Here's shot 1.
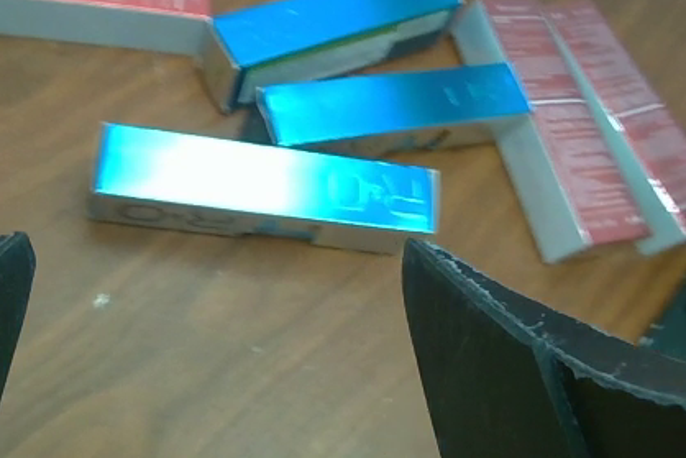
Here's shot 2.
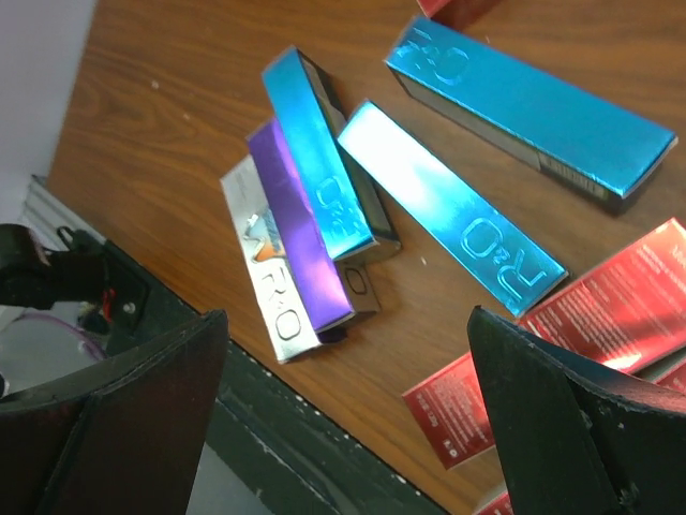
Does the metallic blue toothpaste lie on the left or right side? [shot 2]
Right
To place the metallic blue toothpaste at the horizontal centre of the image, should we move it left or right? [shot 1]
Right
